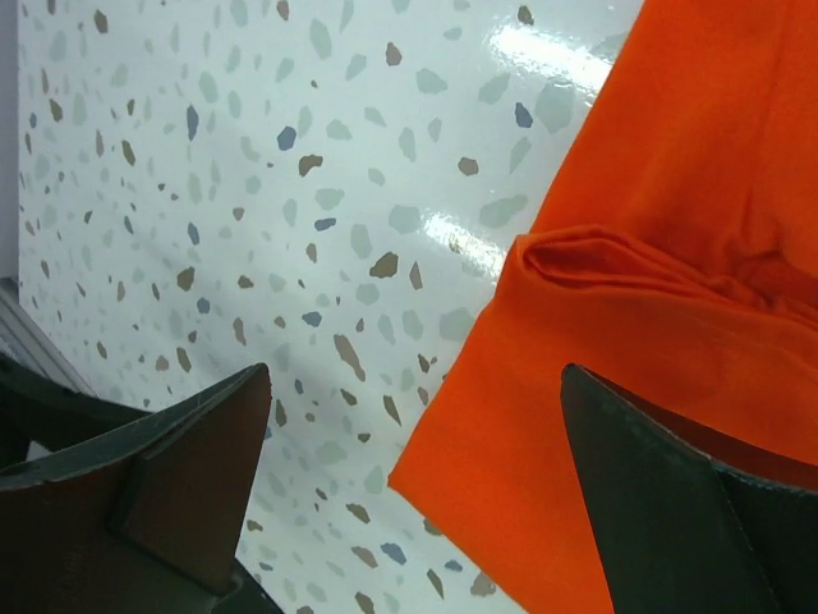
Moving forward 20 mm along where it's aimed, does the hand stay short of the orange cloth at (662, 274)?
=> Yes
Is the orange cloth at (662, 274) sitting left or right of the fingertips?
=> Right
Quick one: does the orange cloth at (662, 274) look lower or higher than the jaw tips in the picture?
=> Higher
